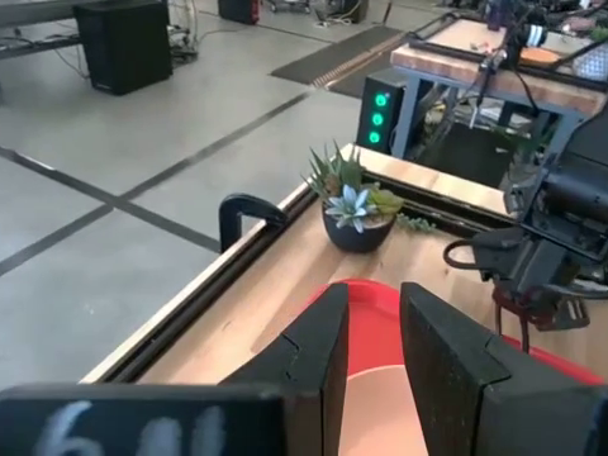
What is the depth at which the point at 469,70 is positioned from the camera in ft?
4.638

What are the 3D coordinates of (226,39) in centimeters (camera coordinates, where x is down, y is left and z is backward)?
(-210.8, 86.0, -469.6)

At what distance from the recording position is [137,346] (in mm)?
419

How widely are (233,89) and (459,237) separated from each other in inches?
128.90

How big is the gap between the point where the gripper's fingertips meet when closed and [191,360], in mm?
361

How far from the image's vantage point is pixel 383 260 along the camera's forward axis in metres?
0.561

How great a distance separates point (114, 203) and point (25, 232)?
38.8 centimetres

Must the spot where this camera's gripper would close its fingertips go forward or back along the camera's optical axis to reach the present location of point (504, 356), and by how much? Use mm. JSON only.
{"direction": "back", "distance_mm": 44}

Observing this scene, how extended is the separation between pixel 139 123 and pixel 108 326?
1.788 meters

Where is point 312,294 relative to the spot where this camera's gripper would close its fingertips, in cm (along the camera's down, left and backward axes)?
(6.1, 0.9, -39.6)

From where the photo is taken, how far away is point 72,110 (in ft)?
9.783

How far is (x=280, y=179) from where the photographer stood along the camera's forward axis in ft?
8.012

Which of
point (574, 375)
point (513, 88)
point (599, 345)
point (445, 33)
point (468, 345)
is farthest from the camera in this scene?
point (445, 33)

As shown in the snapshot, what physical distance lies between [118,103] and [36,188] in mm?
1175

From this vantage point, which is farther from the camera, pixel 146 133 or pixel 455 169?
pixel 146 133

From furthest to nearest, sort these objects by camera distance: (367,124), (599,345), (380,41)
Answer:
(380,41), (367,124), (599,345)

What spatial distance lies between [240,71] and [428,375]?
414.9 centimetres

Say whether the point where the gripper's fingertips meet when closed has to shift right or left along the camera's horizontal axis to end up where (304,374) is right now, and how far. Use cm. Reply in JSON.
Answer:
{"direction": "left", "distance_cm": 2.0}

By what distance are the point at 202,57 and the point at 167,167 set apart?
2.161 meters

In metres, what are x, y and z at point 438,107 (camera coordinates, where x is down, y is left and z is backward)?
(-0.767, -0.859, -2.539)

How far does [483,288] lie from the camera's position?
526 millimetres

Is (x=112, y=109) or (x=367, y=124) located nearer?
(x=367, y=124)

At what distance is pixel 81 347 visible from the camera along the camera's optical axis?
1.454 meters

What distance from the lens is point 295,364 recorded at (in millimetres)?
64

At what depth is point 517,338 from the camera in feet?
1.522

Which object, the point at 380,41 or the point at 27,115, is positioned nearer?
the point at 27,115

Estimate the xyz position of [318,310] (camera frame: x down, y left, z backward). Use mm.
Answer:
(17, -3, -86)
